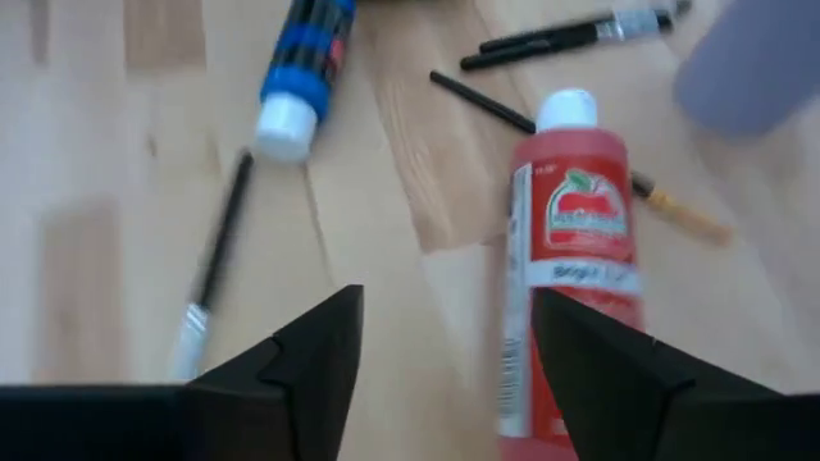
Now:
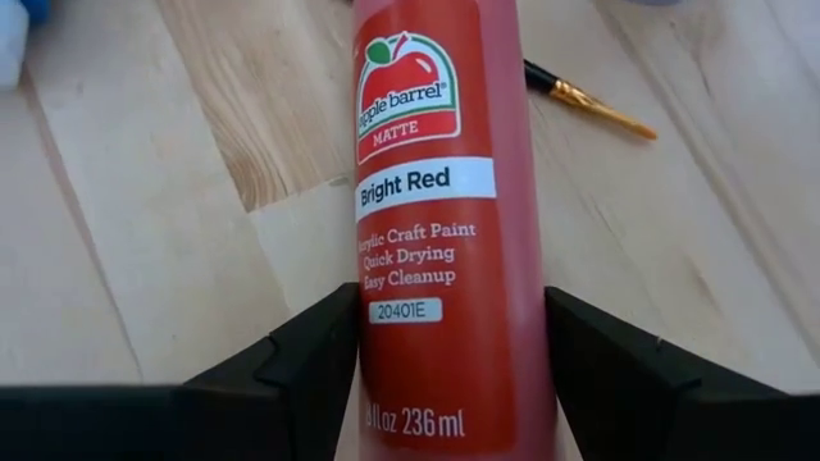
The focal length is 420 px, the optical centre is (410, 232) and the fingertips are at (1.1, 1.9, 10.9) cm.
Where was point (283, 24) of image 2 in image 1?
[458, 135]
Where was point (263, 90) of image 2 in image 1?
[441, 176]
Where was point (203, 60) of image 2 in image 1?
[404, 153]
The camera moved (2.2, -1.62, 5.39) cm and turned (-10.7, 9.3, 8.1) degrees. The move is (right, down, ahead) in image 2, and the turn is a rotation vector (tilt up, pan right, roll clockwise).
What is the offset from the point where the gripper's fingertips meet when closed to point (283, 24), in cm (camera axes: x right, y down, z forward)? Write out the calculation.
Same point in image 1: (458, 135)
Lens distortion: small
With the camera's turn undone = (458, 135) rotated by (10.7, -9.3, -8.1) degrees = (370, 47)
Parallax in x = 370 - 283 = 87 px
Pixels from centre = 370 - 410 = -40 px
Depth = (focal length × move right - pixels from centre × move ahead) / parallax = (420 × 2.2 - (-40) × 5.39) / 87 = (924 - (-215.6)) / 87 = 1139.6 / 87 = 13.1 cm
Right of the camera = (x - centre x) × depth / focal length = (283 - 410) × 13.1 / 420 = -4.0 cm
Down from the camera = (y - centre y) × depth / focal length = (24 - 232) × 13.1 / 420 = -6.5 cm
Offset = (right, down, depth) - fingertips = (-4.0, -6.5, 13.1) - (1.1, 1.9, 10.9) = (-5.1, -8.4, 2.2) cm
Would closing now pinch that exact spot? no
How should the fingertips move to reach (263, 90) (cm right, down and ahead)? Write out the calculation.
Same point in image 1: (441, 176)
Lens distortion: small
With the camera's turn undone = (441, 176) rotated by (10.7, -9.3, -8.1) degrees = (358, 94)
Parallax in x = 358 - 263 = 95 px
Pixels from centre = 358 - 410 = -52 px
Depth = (focal length × move right - pixels from centre × move ahead) / parallax = (420 × 2.2 - (-52) × 5.39) / 95 = (924 - (-280.28)) / 95 = 1204.28 / 95 = 12.7 cm
Right of the camera = (x - centre x) × depth / focal length = (263 - 410) × 12.7 / 420 = -4.4 cm
Down from the camera = (y - centre y) × depth / focal length = (90 - 232) × 12.7 / 420 = -4.3 cm
Offset = (right, down, depth) - fingertips = (-4.4, -4.3, 12.7) - (1.1, 1.9, 10.9) = (-5.5, -6.2, 1.8) cm
Would closing now pinch that exact spot? no
